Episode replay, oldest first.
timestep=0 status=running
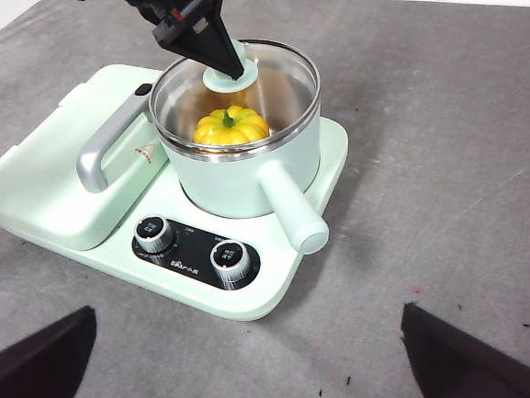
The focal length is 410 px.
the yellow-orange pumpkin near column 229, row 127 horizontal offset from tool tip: left by 2 cm
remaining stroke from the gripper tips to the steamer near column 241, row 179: 24 cm
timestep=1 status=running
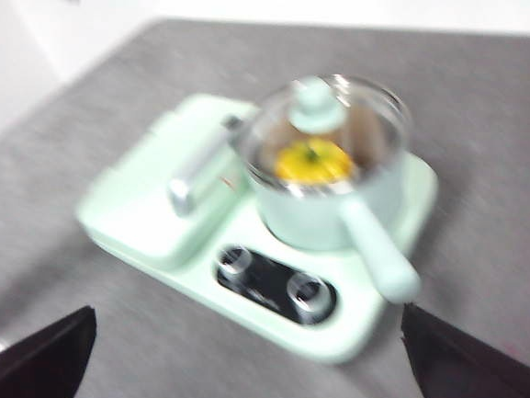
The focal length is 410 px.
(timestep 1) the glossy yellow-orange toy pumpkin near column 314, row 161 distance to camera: 42 cm
